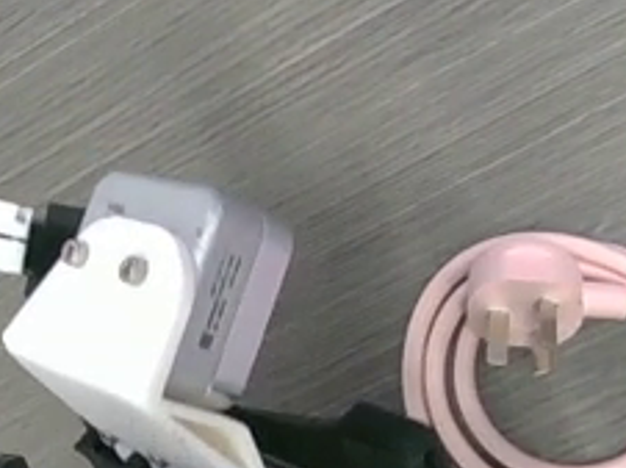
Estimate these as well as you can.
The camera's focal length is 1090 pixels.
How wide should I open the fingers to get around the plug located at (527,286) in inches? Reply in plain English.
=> Probably around 1.4 in.
